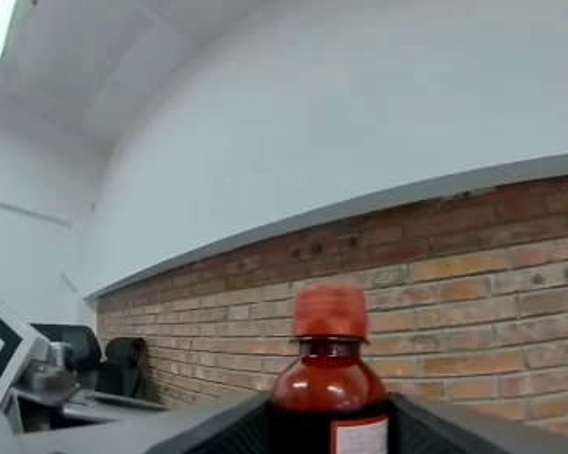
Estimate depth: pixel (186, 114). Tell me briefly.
From the lens, pixel (186, 114) is about 138 cm away.
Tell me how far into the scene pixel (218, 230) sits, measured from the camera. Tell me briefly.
Along the camera's viewing axis, pixel (218, 230) is 82 cm out.
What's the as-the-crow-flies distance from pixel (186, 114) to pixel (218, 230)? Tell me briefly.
Pixel (186, 114) and pixel (218, 230) sit about 94 cm from each other.
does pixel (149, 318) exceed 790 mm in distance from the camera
Yes
